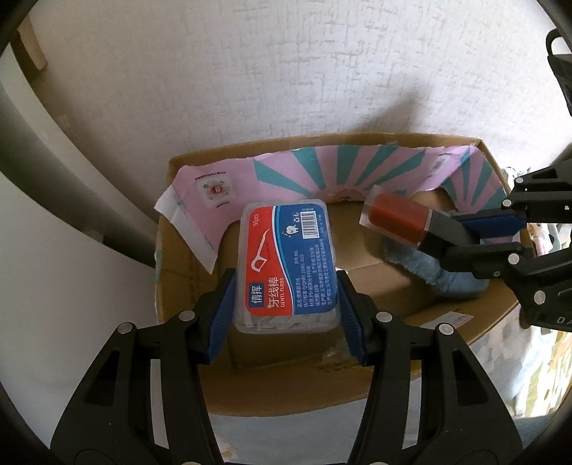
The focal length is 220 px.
Distance from camera: which is greater, pixel (x=146, y=147) or pixel (x=225, y=55)? Answer in JSON.
=> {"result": "pixel (x=146, y=147)"}
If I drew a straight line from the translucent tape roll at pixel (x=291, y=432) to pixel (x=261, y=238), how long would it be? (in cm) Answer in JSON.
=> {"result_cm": null}
Depth reading at pixel (x=197, y=264)? (in cm) Answer in JSON.
=> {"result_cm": 17.2}
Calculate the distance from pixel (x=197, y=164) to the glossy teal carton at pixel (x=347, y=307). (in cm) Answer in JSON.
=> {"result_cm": null}
Tell me the distance from the viewpoint to the open cardboard box at pixel (x=394, y=301). (in cm) Answer in JSON.
=> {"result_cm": 20.0}
